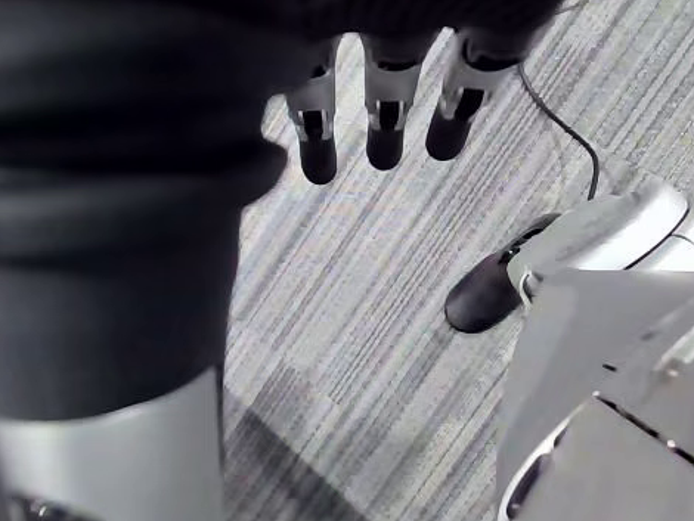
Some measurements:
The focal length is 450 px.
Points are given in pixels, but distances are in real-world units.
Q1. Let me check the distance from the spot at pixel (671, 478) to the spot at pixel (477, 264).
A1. approximately 518 millimetres

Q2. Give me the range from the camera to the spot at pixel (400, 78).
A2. approximately 144 millimetres

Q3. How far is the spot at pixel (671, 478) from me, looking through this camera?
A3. approximately 102 millimetres

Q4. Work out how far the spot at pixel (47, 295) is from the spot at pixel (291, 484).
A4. approximately 697 millimetres

